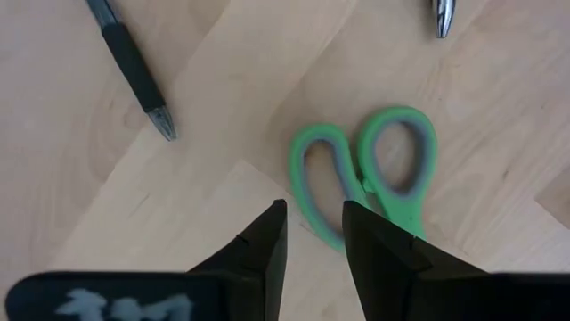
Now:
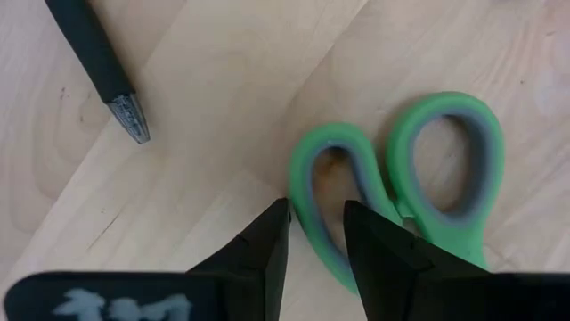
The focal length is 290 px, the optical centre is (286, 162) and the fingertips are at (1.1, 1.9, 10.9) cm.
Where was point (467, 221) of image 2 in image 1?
[410, 197]
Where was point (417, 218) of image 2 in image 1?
[376, 193]
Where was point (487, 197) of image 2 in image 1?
[424, 180]
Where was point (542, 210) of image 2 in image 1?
[457, 188]
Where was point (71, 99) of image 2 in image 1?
[118, 108]
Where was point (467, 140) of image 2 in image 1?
[412, 138]
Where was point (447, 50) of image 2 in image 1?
[389, 76]
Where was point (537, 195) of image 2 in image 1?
[453, 177]
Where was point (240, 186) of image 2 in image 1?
[243, 174]
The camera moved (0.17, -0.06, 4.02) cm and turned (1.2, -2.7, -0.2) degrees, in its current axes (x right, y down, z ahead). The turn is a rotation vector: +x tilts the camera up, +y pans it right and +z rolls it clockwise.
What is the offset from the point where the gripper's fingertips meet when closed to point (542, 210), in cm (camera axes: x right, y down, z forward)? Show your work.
In image 1: (457, 188)
Lens distortion: small
With the camera's turn undone = (457, 188) rotated by (-1.2, 2.7, 0.2) degrees = (476, 196)
Shift in x = 476 - 542 = -66 px
Pixels from centre = 476 - 286 = 190 px
Depth = (focal length × move right - pixels from centre × move ahead) / shift = (290 × 0.17 - 190 × 4.02) / (-66) = (49.3 - 763.8) / (-66) = -714.5 / (-66) = 10.8 cm
Right of the camera ≈ 9.7 cm
Down from the camera ≈ 1.8 cm
Offset = (right, down, depth) - fingertips = (9.7, 1.8, 10.8) - (1.1, 1.9, 10.9) = (8.6, -0.1, -0.1) cm
Would closing now pinch that exact spot? no
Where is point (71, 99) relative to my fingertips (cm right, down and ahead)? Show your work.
In image 1: (118, 108)
Lens distortion: small
With the camera's turn undone = (118, 108) rotated by (-1.2, 2.7, 0.2) degrees = (137, 115)
Shift in x = 137 - 71 = 66 px
Pixels from centre = 137 - 286 = -149 px
Depth = (focal length × move right - pixels from centre × move ahead) / shift = (290 × 0.17 - (-149) × 4.02) / 66 = (49.3 - (-598.98)) / 66 = 648.28 / 66 = 9.8 cm
Right of the camera = (x - centre x) × depth / focal length = (71 - 286) × 9.8 / 290 = -7.3 cm
Down from the camera = (y - centre y) × depth / focal length = (99 - 162) × 9.8 / 290 = -2.1 cm
Offset = (right, down, depth) - fingertips = (-7.3, -2.1, 9.8) - (1.1, 1.9, 10.9) = (-8.4, -4.0, -1.1) cm
Would closing now pinch that exact spot? no
